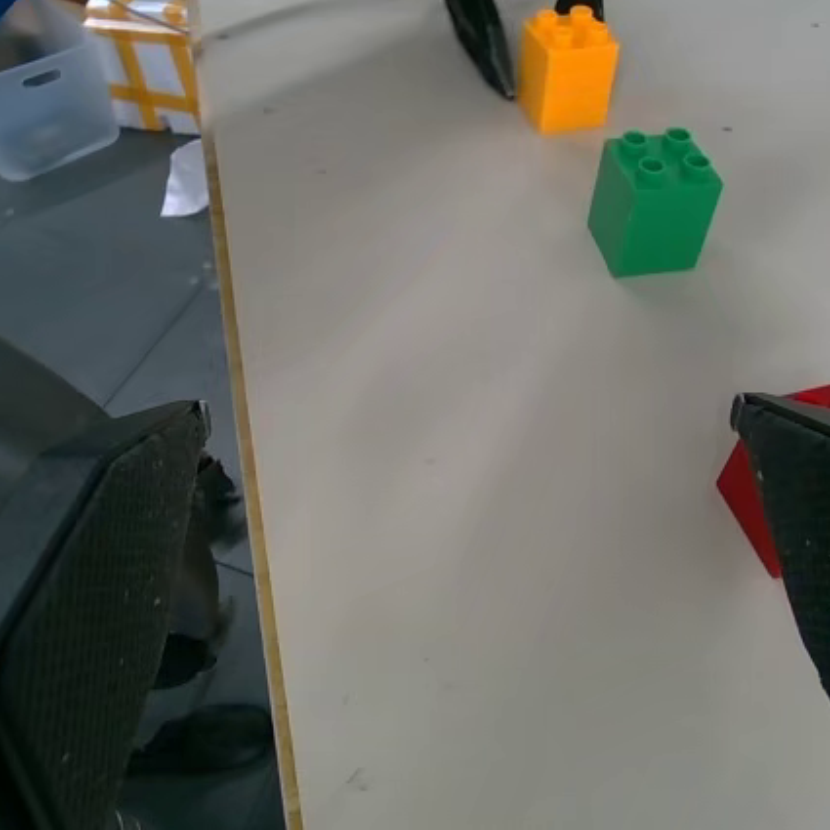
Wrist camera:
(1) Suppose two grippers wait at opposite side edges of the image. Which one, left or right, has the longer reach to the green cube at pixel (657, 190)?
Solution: Left.
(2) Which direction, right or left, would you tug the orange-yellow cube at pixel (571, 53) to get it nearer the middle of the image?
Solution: Left.
